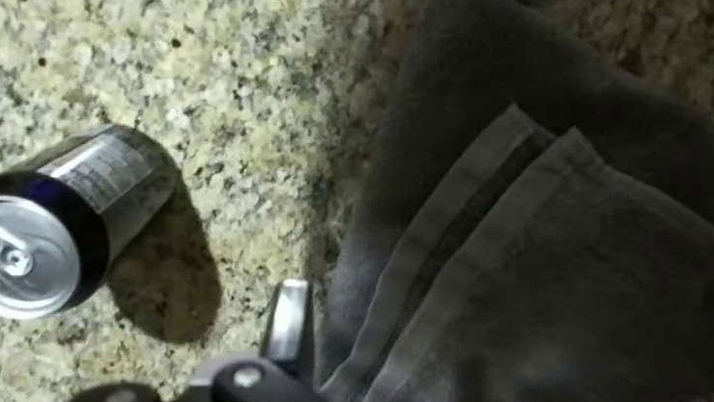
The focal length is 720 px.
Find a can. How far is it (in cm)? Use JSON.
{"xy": [48, 220], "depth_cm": 29.2}
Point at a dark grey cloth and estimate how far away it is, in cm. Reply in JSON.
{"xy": [492, 59], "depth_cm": 35.8}
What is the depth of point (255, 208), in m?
0.414
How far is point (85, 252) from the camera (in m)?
0.299
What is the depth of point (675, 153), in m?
0.379
